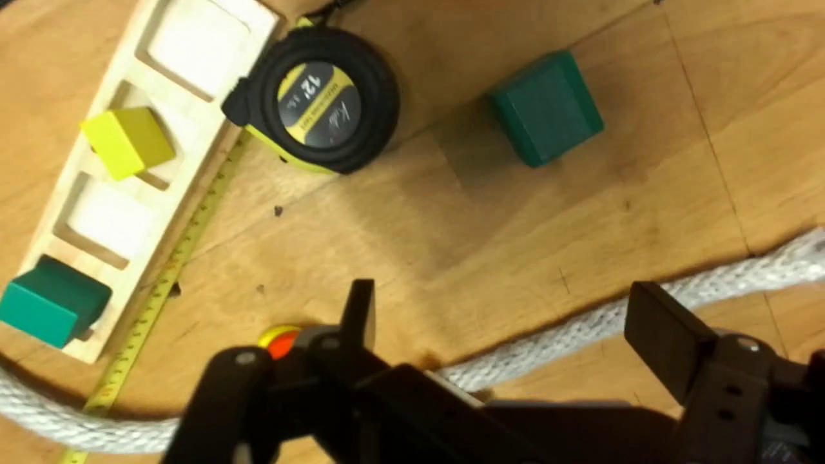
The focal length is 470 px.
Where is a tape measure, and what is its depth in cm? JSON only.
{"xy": [316, 100], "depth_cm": 21.2}
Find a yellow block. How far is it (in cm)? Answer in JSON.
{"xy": [124, 134], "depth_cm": 21.3}
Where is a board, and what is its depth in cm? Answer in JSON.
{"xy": [193, 42], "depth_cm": 22.8}
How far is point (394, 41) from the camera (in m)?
0.230
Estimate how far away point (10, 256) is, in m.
0.260
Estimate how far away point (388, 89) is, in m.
0.214
